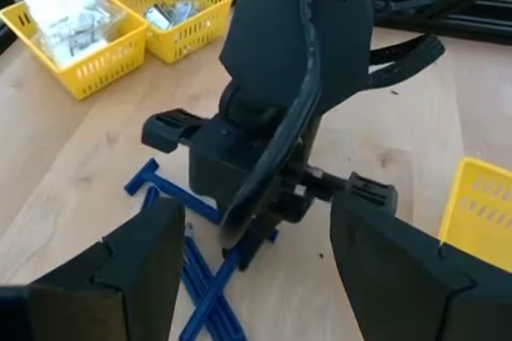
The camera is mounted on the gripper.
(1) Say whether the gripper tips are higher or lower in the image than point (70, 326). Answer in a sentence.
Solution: In the image, the gripper tips appear higher than point (70, 326).
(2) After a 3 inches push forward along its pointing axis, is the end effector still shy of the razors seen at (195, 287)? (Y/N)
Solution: Y
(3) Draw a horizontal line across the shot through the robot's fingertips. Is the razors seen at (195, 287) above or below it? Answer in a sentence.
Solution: In the shot, the razors seen at (195, 287) is below the robot's fingertips.
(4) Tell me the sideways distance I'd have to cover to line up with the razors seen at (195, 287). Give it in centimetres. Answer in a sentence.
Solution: The left-right offset of the razors seen at (195, 287) with respect to the end effector is 2.7 centimetres to the left.
